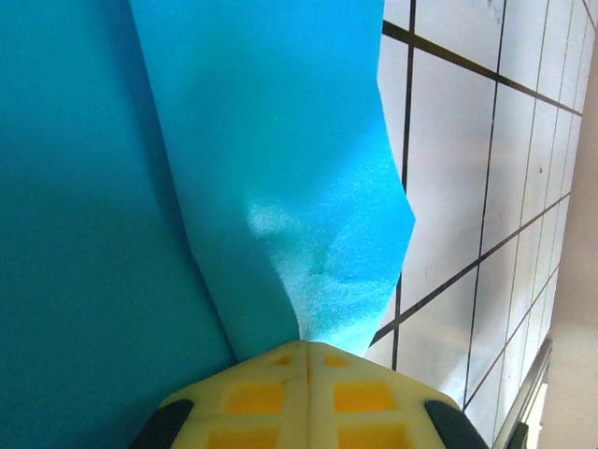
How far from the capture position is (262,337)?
8.5cm

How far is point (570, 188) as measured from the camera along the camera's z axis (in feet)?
1.622

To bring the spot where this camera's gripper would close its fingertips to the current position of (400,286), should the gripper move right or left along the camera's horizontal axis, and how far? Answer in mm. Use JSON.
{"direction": "right", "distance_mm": 38}

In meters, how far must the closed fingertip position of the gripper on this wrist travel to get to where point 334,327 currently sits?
0.015

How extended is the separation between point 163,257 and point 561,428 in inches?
31.16

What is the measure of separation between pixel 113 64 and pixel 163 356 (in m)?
0.051

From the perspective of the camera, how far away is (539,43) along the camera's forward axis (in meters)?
0.250

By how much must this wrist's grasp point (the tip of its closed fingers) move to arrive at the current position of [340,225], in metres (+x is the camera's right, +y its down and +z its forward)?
(0.010, -0.034, 0.004)

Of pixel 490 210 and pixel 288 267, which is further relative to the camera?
pixel 490 210

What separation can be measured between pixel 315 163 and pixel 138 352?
0.054 m

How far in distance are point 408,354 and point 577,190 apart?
1.733ft

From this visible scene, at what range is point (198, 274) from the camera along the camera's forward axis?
0.072 m

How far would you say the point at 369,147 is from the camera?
0.099 metres

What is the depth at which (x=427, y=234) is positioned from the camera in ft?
0.501

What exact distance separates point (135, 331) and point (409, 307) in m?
0.113

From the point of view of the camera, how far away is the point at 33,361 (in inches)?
2.09

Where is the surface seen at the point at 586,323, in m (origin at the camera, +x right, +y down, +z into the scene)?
(0.440, 0.147, 0.557)

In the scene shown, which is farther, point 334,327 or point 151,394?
point 334,327

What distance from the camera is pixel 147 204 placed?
0.063 m

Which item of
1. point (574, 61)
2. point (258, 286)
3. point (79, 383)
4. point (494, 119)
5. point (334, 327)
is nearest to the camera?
point (79, 383)

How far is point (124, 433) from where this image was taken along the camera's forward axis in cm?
6.5

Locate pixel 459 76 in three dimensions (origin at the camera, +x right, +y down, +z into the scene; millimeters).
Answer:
(68, -63, 154)

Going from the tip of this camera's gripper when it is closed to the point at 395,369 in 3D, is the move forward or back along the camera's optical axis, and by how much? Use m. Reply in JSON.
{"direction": "forward", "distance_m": 0.055}

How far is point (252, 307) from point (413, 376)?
11.3cm

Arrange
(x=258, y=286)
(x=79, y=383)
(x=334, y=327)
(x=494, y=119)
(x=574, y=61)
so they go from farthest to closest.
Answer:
(x=574, y=61) → (x=494, y=119) → (x=334, y=327) → (x=258, y=286) → (x=79, y=383)

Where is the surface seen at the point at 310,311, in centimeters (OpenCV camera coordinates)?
(0.3, 2.2, 9.5)
